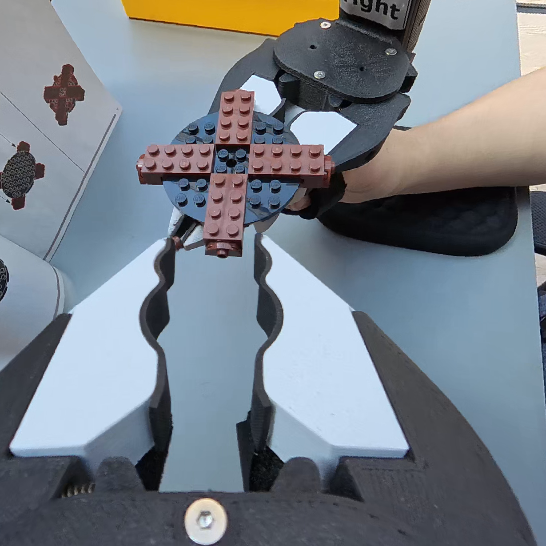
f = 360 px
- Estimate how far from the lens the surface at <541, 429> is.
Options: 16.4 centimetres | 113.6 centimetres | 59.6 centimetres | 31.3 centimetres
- 31.3 centimetres
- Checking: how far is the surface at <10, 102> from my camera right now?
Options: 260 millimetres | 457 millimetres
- 260 millimetres
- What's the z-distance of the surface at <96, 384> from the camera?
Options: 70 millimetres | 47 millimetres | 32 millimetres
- 70 millimetres
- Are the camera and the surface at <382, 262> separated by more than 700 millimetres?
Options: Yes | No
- No
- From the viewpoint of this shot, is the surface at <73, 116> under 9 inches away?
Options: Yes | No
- No
